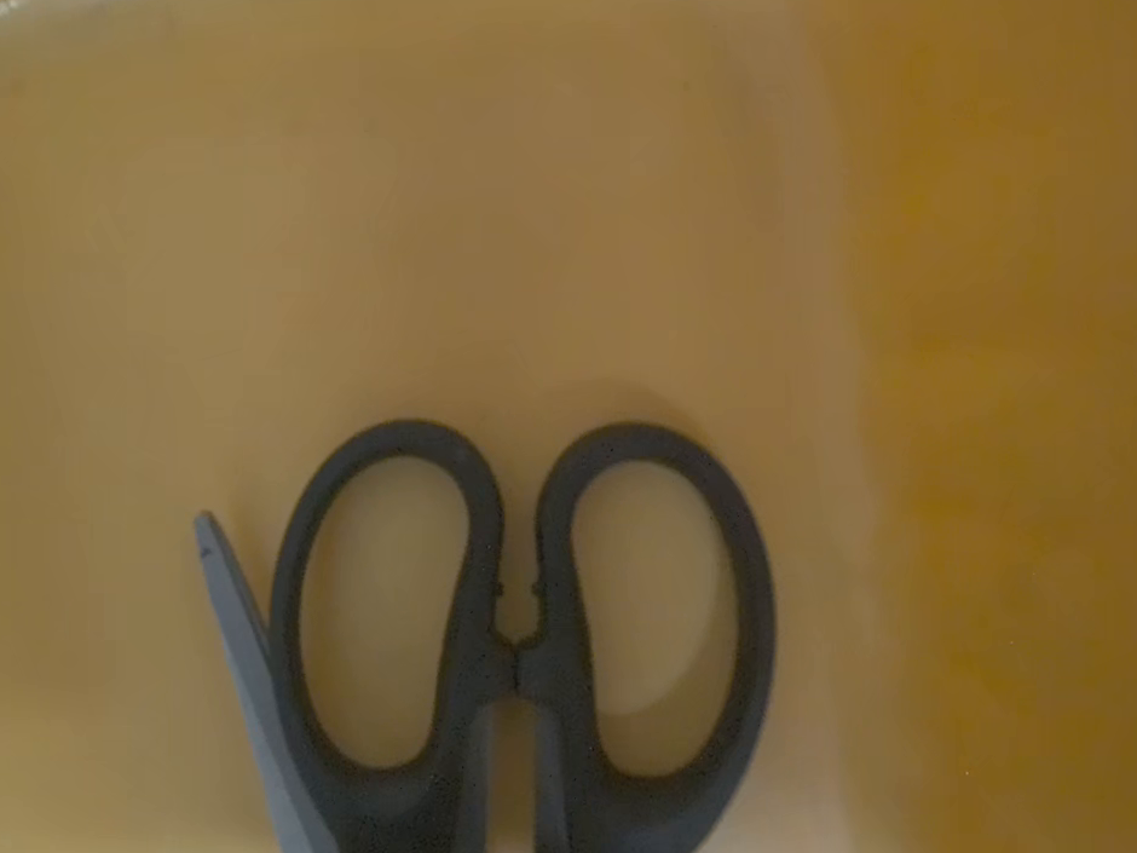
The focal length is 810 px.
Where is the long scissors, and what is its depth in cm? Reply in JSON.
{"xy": [398, 822], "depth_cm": 10.4}
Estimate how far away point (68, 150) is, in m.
0.10
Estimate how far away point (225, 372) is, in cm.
10.5
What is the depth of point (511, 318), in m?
0.10
